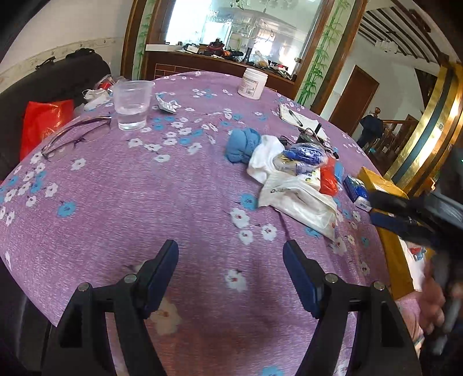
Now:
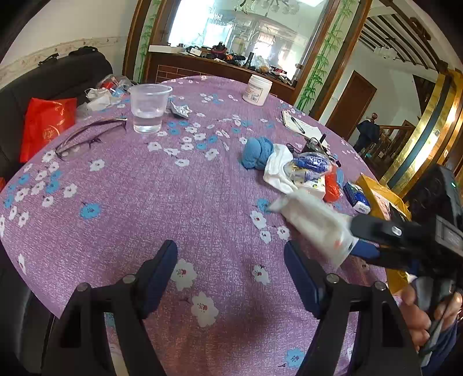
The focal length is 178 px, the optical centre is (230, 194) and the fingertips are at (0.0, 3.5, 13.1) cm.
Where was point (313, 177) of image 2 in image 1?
[306, 169]
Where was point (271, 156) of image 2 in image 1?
[257, 148]
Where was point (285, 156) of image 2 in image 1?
[274, 148]
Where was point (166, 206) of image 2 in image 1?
[138, 204]
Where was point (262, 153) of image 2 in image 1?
[247, 145]
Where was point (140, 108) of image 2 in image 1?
[123, 105]
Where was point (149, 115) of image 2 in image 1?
[132, 111]
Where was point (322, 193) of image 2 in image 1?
[317, 187]
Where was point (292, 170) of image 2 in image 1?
[282, 162]
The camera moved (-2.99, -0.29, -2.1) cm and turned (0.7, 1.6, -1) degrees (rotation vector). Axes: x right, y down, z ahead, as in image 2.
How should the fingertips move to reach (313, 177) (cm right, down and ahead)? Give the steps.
Match in image 1: (306, 169)
Lens distortion: too large to triangulate
Depth by eye ≈ 25.8 cm
Right of the camera ≈ 13.0 cm
Down from the camera ≈ -2.8 cm
Offset = (right, down, depth) - fingertips = (13.0, -2.8, 25.8) - (0.0, 3.5, 13.1) = (13.0, -6.3, 12.7) cm
Between the fingers? no
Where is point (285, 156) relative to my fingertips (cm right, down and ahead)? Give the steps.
Match in image 1: (274, 148)
Lens distortion: small
With the camera's turn undone = (274, 148) rotated by (-0.7, -1.6, 1) degrees = (269, 151)
Shift in x = 269 - 285 = -16 px
Pixels from centre = 269 - 230 = 39 px
Depth = (focal length * move right - pixels from centre * move ahead) / shift = (178 * (-2.99) - 39 * (-2.1)) / (-16) = (-532.22 - (-81.9)) / (-16) = -450.32 / (-16) = 28.1 cm
Right of the camera ≈ 9.0 cm
Down from the camera ≈ -6.3 cm
Offset = (right, down, depth) - fingertips = (9.0, -6.3, 28.1) - (0.0, 3.5, 13.1) = (9.0, -9.8, 15.0) cm
Between the fingers? no
